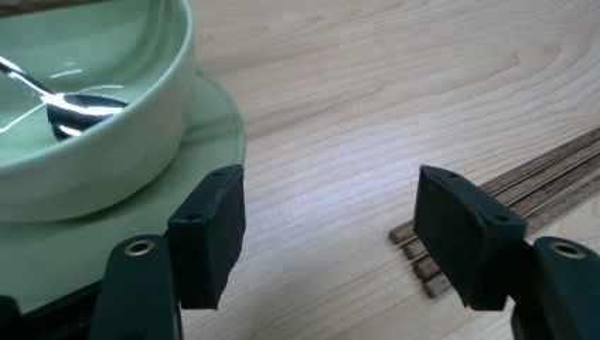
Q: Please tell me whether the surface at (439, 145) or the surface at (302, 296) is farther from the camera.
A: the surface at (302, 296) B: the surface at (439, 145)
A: B
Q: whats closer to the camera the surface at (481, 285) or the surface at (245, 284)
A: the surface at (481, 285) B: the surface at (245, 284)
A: A
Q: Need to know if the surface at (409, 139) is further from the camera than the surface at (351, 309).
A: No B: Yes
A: B
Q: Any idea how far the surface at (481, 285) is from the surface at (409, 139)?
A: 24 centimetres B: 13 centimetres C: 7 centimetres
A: B
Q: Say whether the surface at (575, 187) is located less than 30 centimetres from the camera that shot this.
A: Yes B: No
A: A
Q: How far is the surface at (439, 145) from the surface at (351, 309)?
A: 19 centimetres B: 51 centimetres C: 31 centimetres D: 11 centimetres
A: D
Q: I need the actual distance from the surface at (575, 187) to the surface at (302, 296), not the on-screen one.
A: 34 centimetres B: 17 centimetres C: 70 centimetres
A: B
